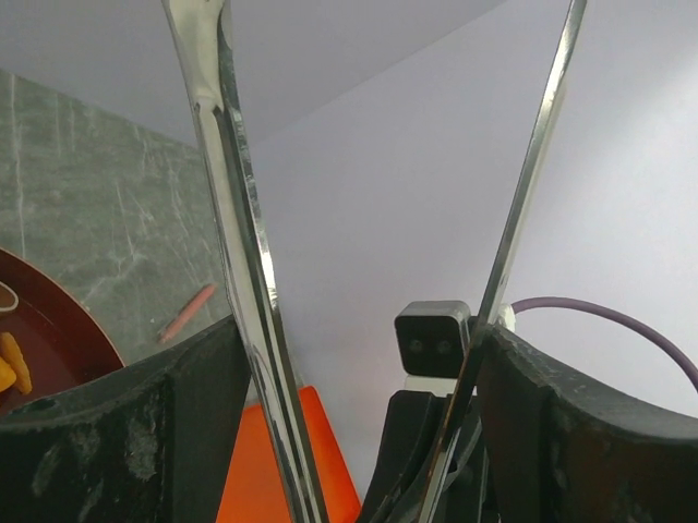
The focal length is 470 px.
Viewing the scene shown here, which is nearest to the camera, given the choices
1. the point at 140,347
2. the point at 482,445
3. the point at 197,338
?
the point at 197,338

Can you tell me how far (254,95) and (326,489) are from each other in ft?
1.862

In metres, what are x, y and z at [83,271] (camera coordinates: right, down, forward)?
(-0.244, 0.010, 0.448)

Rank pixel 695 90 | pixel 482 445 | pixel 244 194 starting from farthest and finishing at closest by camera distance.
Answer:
1. pixel 695 90
2. pixel 482 445
3. pixel 244 194

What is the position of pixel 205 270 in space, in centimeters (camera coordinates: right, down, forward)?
(-18.6, 1.2, 63.0)

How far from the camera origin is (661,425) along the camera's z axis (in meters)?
0.061

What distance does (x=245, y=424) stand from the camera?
1.826ft

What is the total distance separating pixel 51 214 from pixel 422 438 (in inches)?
15.64

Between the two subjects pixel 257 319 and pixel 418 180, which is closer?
pixel 257 319

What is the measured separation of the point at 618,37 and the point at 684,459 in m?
0.801

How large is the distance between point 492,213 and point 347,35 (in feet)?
1.085

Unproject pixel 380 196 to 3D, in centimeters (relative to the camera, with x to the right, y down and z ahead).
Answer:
(5.2, -10.5, 76.2)

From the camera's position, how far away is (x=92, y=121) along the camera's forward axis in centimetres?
55.9

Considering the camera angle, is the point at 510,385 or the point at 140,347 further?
the point at 140,347

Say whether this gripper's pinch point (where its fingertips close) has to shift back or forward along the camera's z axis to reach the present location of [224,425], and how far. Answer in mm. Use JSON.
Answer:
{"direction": "back", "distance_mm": 26}

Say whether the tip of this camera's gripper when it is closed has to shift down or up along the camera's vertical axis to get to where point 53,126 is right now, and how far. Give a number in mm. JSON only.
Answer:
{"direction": "up", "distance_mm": 156}

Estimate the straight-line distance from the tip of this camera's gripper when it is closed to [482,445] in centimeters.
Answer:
12.3

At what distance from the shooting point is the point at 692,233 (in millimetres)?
627

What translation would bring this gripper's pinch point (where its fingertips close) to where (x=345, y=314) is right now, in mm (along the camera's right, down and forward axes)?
(-9, 68, 622)

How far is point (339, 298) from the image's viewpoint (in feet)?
2.546

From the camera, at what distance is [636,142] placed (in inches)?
25.66

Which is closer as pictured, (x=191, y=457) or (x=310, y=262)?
(x=191, y=457)

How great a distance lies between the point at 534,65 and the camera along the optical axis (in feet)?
2.290

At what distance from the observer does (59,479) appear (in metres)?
0.063

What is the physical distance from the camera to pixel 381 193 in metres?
0.762

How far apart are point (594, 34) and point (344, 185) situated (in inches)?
17.44

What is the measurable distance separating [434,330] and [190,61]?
0.705 feet
